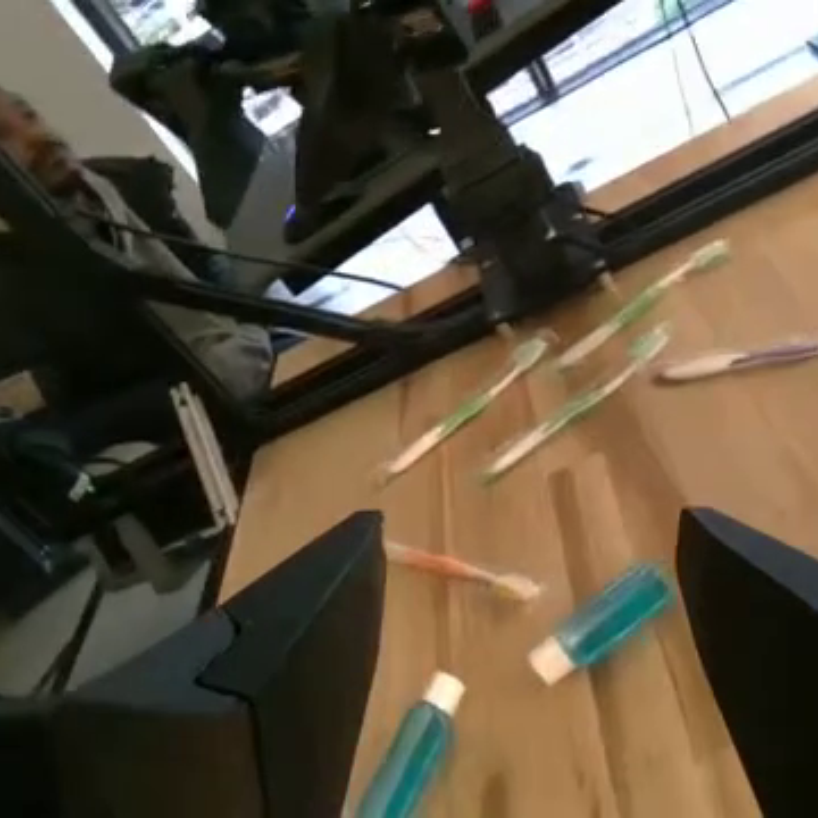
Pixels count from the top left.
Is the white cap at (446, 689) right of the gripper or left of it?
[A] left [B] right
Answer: A
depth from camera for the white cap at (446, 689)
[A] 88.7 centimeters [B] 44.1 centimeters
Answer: B
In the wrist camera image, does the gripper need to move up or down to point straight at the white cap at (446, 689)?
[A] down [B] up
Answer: A
